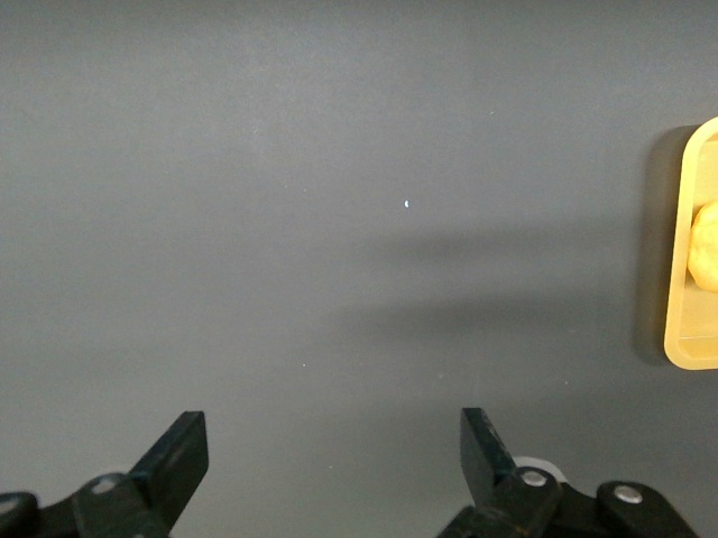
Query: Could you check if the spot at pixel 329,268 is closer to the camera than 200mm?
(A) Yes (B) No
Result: B
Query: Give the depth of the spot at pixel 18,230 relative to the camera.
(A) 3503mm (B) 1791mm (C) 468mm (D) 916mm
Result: C
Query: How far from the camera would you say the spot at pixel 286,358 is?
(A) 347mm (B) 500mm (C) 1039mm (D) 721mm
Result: B
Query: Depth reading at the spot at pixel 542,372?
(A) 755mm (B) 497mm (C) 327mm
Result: B
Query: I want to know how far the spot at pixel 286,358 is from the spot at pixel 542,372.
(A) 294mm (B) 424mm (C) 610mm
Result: A
